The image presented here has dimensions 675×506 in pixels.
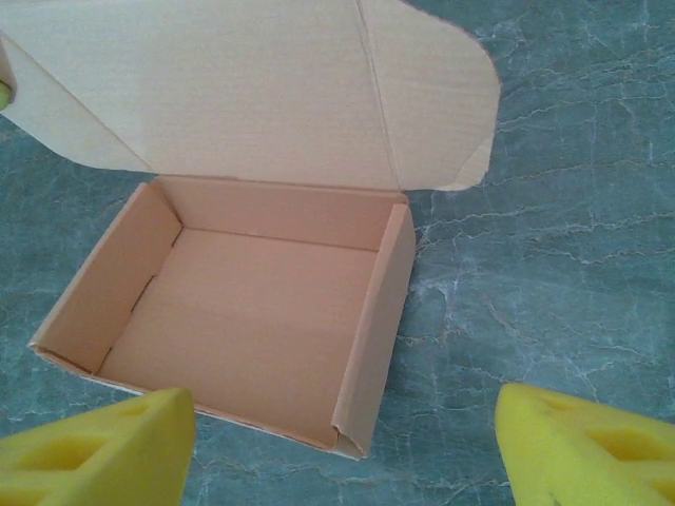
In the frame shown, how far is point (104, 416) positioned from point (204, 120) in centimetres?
12.4

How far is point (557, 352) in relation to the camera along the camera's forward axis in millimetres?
186

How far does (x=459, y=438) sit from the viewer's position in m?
0.187

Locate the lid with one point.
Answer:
(244, 85)

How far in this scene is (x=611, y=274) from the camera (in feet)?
0.618

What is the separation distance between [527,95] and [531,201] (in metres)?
0.062

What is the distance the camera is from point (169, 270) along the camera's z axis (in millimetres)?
248

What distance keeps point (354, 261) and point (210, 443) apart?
0.124m

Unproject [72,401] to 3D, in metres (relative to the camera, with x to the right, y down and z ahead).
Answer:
(-0.165, 0.093, 0.250)

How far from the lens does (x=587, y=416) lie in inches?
2.89

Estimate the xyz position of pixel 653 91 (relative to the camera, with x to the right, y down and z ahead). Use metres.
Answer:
(0.157, -0.080, 0.205)

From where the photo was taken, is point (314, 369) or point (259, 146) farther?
point (314, 369)

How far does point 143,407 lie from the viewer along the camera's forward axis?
0.079 metres

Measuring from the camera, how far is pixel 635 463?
2.37 inches

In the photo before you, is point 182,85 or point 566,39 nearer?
point 182,85

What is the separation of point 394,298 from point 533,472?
0.117 meters

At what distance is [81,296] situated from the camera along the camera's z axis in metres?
0.200

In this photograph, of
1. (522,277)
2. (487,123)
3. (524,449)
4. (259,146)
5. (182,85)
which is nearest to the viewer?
(524,449)
